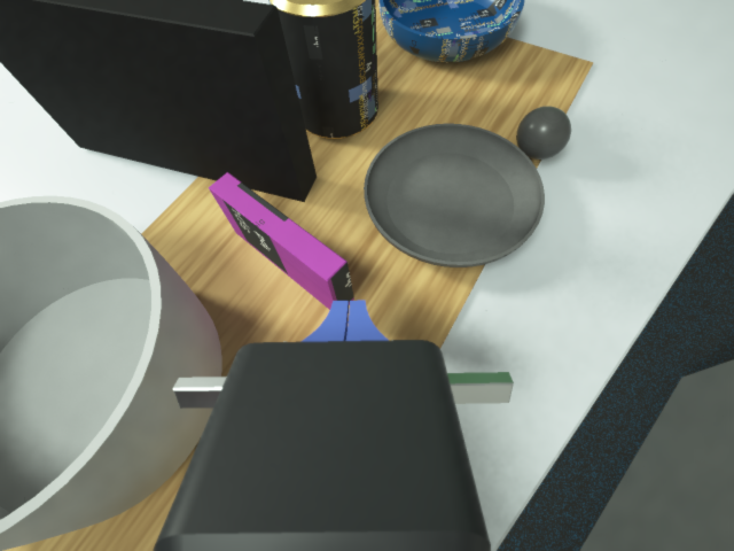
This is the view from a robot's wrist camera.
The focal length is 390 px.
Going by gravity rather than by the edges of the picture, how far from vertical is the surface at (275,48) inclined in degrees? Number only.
0
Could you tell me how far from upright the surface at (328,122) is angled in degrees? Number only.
0
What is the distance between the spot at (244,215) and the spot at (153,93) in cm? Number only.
11
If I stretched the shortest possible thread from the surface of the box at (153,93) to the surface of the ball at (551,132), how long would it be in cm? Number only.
16
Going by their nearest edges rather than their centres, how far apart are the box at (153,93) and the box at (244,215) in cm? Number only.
3
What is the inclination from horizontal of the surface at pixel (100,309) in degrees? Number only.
0
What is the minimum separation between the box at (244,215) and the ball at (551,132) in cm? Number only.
18
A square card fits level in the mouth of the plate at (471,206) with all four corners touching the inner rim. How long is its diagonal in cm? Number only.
13
